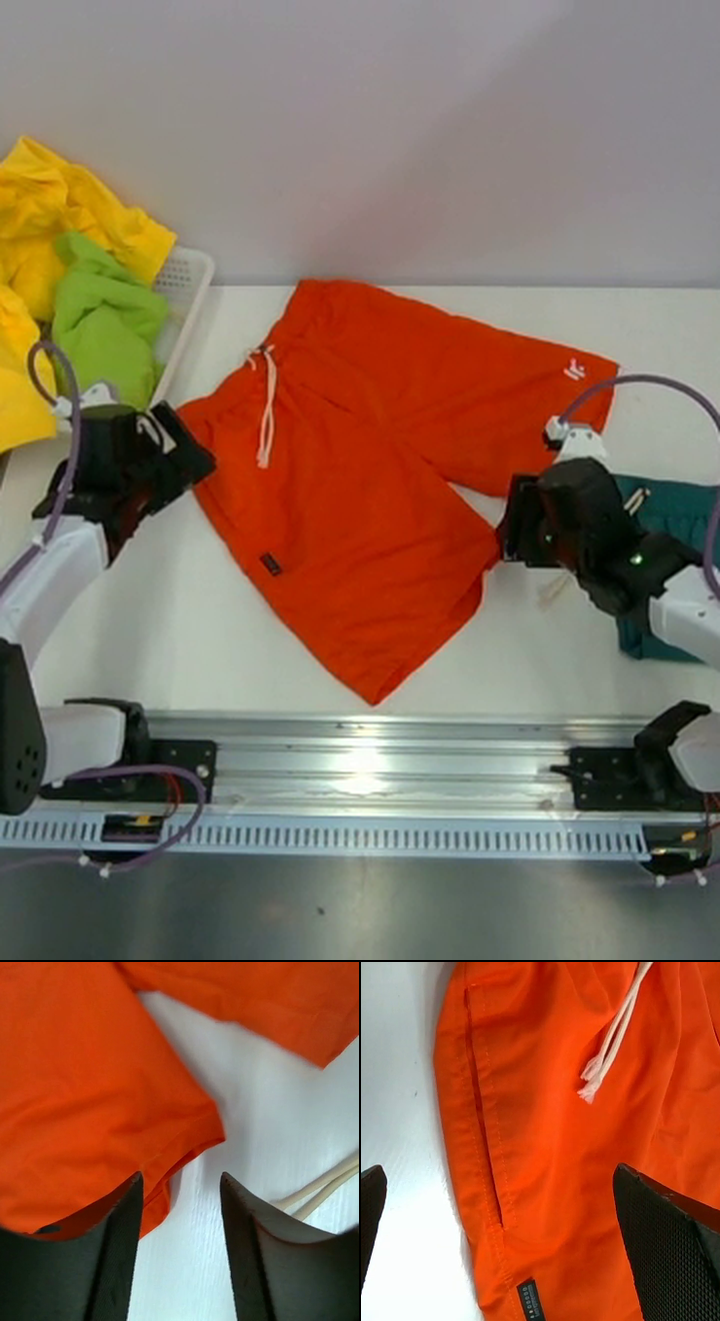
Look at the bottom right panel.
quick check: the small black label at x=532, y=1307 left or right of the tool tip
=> Looks like right.
